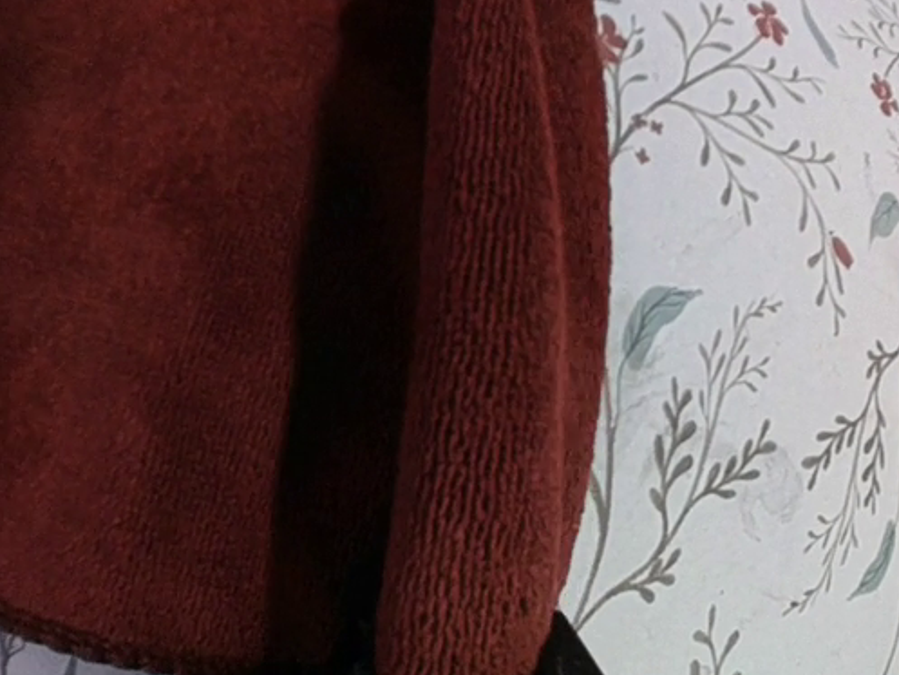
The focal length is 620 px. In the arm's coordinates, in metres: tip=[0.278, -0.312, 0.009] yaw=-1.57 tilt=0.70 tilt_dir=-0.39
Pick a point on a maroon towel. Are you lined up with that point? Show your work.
Maroon towel: at (248, 171)
Spot straight below the gripper: (459, 636)
Error right in the picture ≈ -0.037 m
Error up in the picture ≈ 0.075 m
Picture right, in the arm's axes = (cos(yaw), sin(yaw)) = (cos(-1.57), sin(-1.57)) = (0.001, -1.000)
Picture up, in the arm's axes = (-sin(yaw), cos(yaw)) = (1.000, 0.001)
Move = error right × picture right + error up × picture up = -0.037 × (0.001, -1.000) + 0.075 × (1.000, 0.001) = (0.075, 0.037) m
New position = tip + move = (0.278, -0.312) + (0.075, 0.037) = (0.353, -0.275) m
Length of the move = √(0.075² + 0.037²) = 0.084 m
Lined up (within 0.02 m)? 0.084 ≥ 0.02, so no
